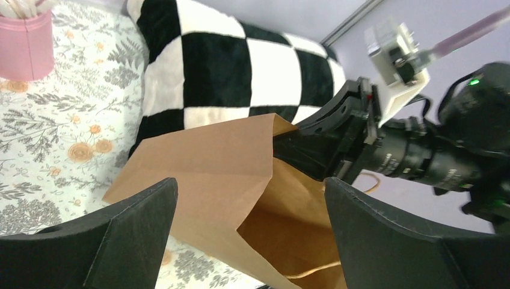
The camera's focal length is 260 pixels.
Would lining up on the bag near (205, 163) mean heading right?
No

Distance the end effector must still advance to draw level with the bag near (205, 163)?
84 millimeters ahead.

